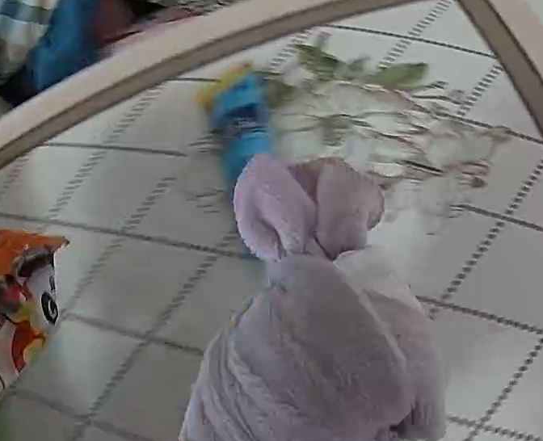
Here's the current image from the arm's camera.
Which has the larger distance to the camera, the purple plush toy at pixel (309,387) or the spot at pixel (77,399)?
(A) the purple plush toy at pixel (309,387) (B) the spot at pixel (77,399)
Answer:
B
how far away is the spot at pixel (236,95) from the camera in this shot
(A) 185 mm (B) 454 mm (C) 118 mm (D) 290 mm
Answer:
D
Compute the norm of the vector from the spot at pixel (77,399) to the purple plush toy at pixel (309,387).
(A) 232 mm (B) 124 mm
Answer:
A
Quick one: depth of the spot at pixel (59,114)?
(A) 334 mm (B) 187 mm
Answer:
A
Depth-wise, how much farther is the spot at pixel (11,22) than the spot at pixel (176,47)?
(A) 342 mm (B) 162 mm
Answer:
A
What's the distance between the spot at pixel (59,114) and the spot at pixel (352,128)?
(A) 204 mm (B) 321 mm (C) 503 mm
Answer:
A
